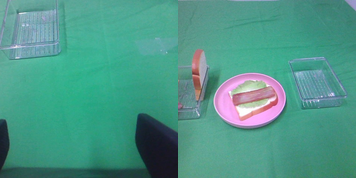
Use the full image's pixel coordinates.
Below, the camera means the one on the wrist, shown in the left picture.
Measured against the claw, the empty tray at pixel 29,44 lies left.
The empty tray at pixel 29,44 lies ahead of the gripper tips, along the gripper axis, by 30.6 centimetres.
